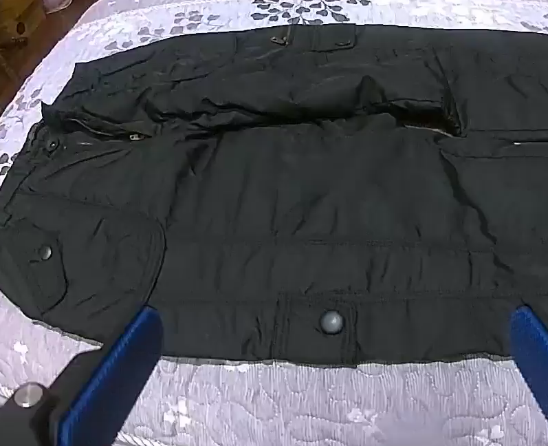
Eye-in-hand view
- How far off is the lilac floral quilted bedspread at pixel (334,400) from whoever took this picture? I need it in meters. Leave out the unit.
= 0.262
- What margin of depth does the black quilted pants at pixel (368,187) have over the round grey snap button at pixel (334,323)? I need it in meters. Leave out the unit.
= 0.053
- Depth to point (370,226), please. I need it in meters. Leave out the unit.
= 0.314
